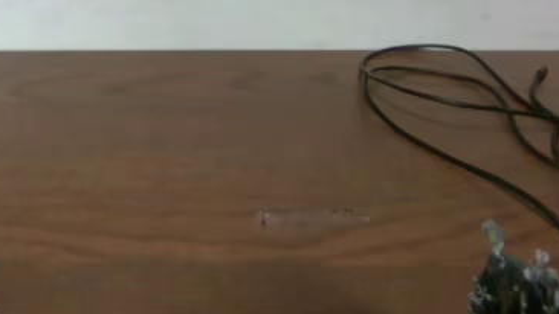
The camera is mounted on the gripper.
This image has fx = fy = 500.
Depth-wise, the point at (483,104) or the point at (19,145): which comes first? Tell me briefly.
The point at (19,145) is closer to the camera.
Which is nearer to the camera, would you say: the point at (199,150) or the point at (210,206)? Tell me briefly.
That's the point at (210,206).
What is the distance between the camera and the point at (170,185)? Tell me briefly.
38.8 centimetres from the camera.
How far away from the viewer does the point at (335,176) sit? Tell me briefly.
Roughly 41.1 centimetres.
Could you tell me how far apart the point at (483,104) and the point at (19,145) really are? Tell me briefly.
Best guess: 45.2 centimetres.
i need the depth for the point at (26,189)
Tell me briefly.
Maybe 37.0 centimetres.
